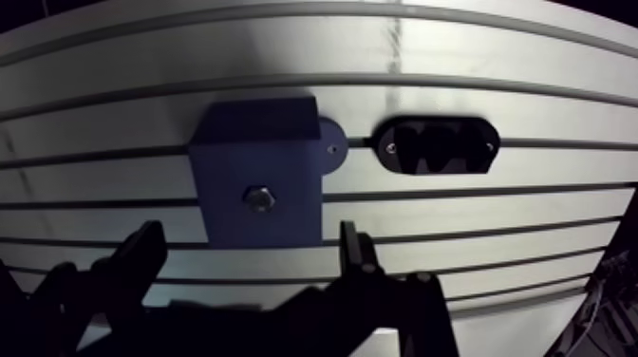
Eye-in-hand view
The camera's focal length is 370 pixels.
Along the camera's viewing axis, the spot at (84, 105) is 243 millimeters out.
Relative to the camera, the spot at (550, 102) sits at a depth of 254 millimeters.
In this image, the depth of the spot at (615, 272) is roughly 1676 millimeters.
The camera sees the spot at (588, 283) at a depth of 399 millimeters.
